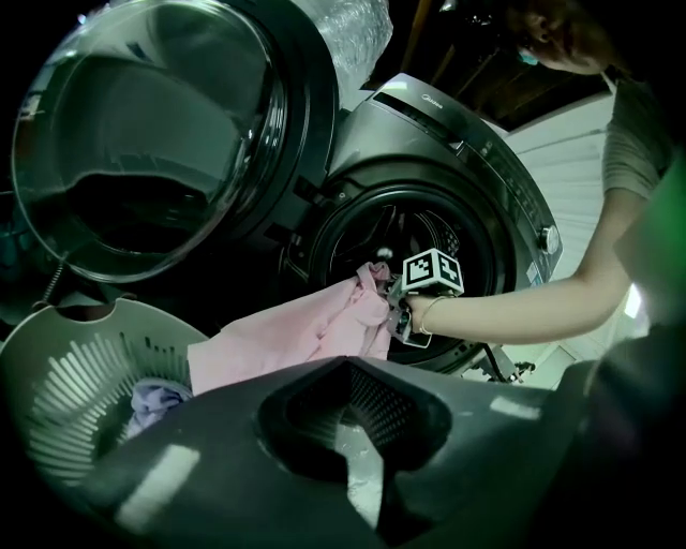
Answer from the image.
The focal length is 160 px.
Q: What's the camera's distance to the spot at pixel (304, 143)? Report lengths in mm.
A: Around 168 mm
Q: Work out how far the spot at pixel (332, 245) is from the camera's viewpoint. Report lengths in mm.
A: Around 301 mm
Q: How far into the scene is the spot at pixel (426, 189), counting from the camera? Report lengths in mm.
A: Around 243 mm
Q: How far would I have to move to get from the spot at pixel (426, 189) to the spot at pixel (332, 245) in a straight line? Report lengths in mm.
A: Around 195 mm
Q: Tell me how far it is between the spot at pixel (451, 263) and the spot at pixel (455, 202). Report lengths in mm.
A: Around 111 mm
Q: How far is the spot at pixel (346, 162) from the spot at pixel (304, 143)? Report lengths in mm.
A: Around 97 mm
Q: Report the depth value at the spot at pixel (451, 263). Report lengths in mm.
A: Around 243 mm
Q: i need the depth for the spot at pixel (397, 291)
Report lengths in mm.
A: Around 282 mm
